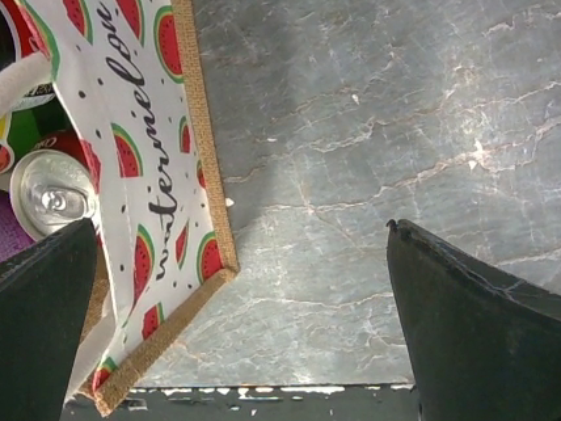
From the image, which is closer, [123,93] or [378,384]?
[123,93]

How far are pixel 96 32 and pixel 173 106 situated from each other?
0.264 ft

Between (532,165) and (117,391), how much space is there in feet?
0.842

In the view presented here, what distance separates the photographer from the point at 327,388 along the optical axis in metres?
0.388

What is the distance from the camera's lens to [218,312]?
1.269ft

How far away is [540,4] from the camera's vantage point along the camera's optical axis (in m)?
0.274

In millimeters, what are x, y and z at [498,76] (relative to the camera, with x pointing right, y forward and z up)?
(122, 291, 75)

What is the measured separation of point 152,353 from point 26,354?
0.569 feet

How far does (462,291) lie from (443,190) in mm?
229

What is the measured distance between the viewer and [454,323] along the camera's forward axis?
0.106 metres

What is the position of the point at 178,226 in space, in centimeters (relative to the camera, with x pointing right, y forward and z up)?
(-5.9, 29.5, -0.9)

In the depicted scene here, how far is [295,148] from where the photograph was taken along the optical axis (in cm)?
33.0

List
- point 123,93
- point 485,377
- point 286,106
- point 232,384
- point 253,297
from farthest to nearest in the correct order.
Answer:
1. point 232,384
2. point 253,297
3. point 286,106
4. point 123,93
5. point 485,377

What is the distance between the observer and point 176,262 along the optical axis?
30.6 cm

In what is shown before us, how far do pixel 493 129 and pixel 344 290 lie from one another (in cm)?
14.1

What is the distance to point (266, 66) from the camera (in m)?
0.316

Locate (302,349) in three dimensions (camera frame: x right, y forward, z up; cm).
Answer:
(1.5, 38.2, -10.1)

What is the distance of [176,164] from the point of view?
289mm

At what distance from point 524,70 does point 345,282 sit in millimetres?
171

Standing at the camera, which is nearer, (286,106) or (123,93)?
(123,93)

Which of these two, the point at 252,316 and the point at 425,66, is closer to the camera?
the point at 425,66

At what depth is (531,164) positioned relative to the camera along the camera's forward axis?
0.995 ft

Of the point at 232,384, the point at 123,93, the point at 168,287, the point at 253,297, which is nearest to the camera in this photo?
the point at 123,93
